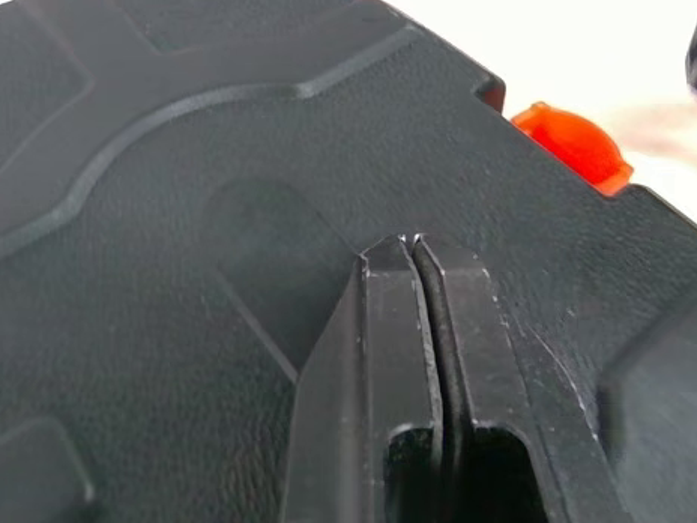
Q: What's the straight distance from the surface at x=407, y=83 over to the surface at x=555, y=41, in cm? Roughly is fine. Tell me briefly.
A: The surface at x=407, y=83 and the surface at x=555, y=41 are 12 cm apart.
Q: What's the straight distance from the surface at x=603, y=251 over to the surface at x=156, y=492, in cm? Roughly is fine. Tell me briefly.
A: The surface at x=603, y=251 and the surface at x=156, y=492 are 8 cm apart.
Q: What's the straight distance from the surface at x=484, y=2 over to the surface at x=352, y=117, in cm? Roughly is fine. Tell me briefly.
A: The surface at x=484, y=2 and the surface at x=352, y=117 are 14 cm apart.
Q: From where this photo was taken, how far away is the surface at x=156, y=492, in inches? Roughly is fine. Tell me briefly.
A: Relative to the camera, the surface at x=156, y=492 sits at a depth of 3 in.
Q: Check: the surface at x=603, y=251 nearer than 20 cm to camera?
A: Yes.
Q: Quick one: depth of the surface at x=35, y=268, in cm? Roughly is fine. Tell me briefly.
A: From the viewpoint of this photo, the surface at x=35, y=268 is 10 cm away.
